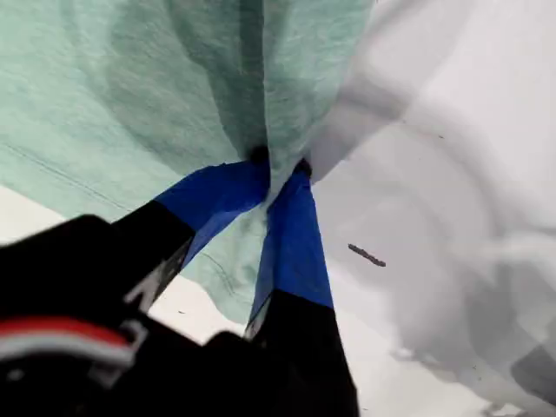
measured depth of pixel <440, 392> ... 23 cm
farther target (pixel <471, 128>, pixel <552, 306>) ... pixel <552, 306>
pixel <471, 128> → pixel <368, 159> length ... 3 cm
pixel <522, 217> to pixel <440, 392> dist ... 13 cm
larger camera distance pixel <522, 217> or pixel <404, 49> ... pixel <522, 217>
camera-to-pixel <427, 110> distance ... 13 cm
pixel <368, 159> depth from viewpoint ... 15 cm
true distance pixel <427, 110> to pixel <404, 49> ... 2 cm
